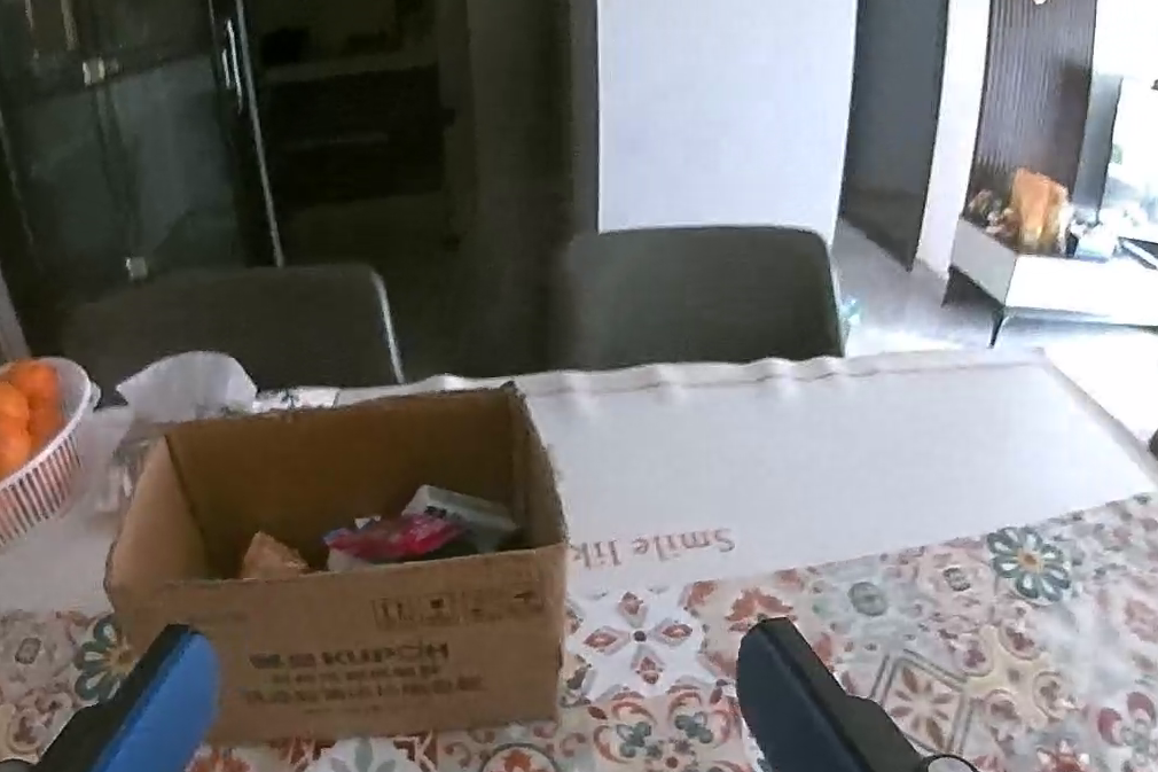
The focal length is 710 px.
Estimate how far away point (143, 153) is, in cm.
144.4
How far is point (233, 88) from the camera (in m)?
1.36
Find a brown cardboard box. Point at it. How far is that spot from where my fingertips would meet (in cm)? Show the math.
Where the fingertips would meet: pixel (479, 627), depth ≈ 12.9 cm
Brown cardboard box: pixel (447, 644), depth ≈ 35.2 cm
Forward = object depth − fingertip depth = 35.2 − 12.9 = 22.3 cm
Right of the fingertips ≈ -1.4 cm
Down from the fingertips ≈ 7.2 cm
Total distance = √(forward² + right² + down²) = √(22.3² + (-1.4)² + 7.2²) = 23.5 cm
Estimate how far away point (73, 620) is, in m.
0.49
